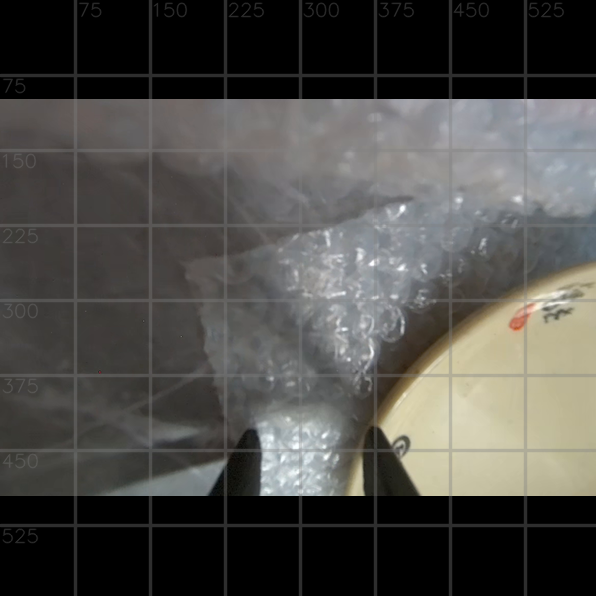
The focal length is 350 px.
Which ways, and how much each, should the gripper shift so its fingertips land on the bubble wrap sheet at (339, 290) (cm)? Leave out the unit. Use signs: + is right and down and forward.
[+0.6, -4.0, +1.2]
